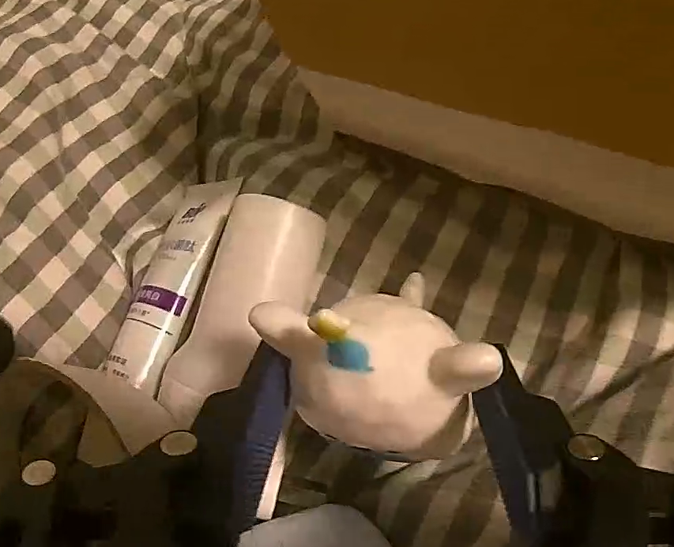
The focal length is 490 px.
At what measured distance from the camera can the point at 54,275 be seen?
5.90 inches

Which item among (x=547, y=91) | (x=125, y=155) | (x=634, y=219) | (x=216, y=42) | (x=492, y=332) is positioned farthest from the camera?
(x=216, y=42)

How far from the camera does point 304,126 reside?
206mm

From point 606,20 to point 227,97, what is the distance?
0.601ft

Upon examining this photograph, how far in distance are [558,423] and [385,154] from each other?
0.392 feet

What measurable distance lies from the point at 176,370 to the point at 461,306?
0.303 ft

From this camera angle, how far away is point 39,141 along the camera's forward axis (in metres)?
0.161

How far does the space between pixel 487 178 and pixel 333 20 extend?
7.0cm

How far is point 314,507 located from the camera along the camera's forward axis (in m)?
0.140

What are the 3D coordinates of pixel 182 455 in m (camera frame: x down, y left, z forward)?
(0.032, 0.027, 0.077)

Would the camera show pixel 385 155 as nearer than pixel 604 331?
No

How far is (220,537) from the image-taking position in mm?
67

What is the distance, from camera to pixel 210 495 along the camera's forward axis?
0.072m

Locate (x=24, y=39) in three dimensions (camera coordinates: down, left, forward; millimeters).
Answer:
(-100, 146, 168)

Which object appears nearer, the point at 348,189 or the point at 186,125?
the point at 348,189

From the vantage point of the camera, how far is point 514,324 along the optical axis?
0.150m

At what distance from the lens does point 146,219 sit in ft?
0.642
